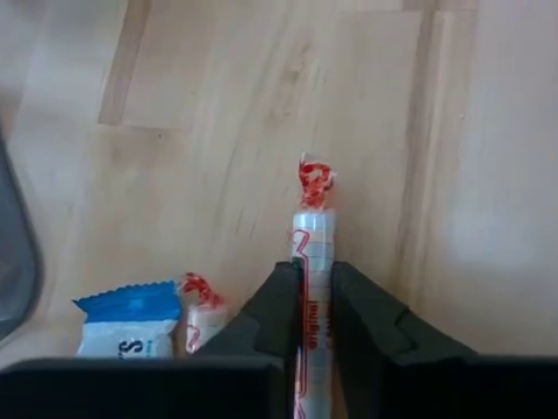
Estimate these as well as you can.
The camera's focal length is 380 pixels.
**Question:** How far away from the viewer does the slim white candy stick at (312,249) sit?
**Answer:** around 4.0 in

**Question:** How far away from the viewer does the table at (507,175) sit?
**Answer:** around 3.9 in

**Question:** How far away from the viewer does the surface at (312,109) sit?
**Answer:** around 4.6 in

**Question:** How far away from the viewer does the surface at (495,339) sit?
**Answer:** around 3.7 in

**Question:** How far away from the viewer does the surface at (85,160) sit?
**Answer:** around 5.5 in

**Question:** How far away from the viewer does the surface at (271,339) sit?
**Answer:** around 2.5 in

